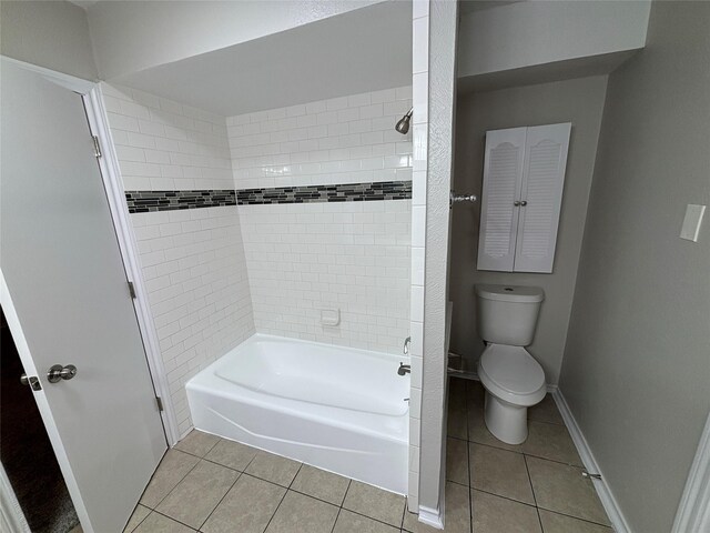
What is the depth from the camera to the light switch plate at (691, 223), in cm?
97.1
